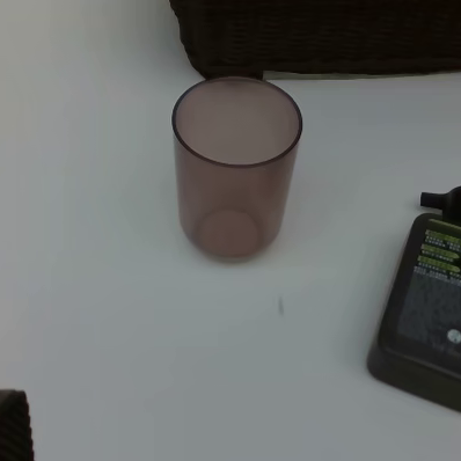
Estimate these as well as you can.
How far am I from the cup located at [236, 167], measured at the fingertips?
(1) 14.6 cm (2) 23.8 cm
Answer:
2
